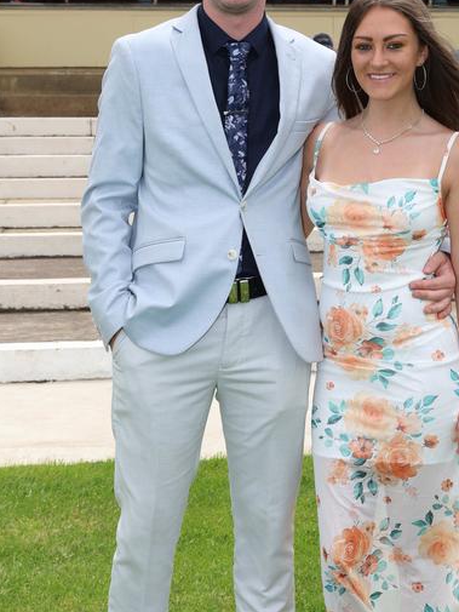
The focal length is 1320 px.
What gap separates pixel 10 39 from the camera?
1524 centimetres

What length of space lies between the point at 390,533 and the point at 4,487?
8.15ft

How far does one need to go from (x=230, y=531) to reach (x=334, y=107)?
6.68ft

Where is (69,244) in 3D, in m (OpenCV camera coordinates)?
(-1.14, -0.44, 9.50)

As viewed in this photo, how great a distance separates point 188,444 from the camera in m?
3.25

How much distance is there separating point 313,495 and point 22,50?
11066mm

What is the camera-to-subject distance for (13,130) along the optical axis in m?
12.3

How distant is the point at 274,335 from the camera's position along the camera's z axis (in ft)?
10.5

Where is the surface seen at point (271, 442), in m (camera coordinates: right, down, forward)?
(0.10, 0.34, 3.24)

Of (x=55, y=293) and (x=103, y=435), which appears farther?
(x=55, y=293)

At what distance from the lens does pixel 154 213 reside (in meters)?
3.20

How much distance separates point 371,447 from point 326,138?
2.47 feet

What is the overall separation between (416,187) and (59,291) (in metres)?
5.58

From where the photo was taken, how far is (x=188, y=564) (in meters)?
4.56

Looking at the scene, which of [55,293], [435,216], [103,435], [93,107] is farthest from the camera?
[93,107]

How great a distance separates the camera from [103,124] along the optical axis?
3207mm

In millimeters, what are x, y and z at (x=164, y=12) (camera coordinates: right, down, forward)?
(-760, -3420, 15561)

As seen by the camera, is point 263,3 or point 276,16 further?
point 276,16

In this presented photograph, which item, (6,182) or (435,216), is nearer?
(435,216)

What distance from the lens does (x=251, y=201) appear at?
3.18m

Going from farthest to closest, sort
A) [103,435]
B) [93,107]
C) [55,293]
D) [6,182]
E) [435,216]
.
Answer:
[93,107] → [6,182] → [55,293] → [103,435] → [435,216]

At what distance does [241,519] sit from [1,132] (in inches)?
369

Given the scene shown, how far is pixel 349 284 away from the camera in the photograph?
3.11 m
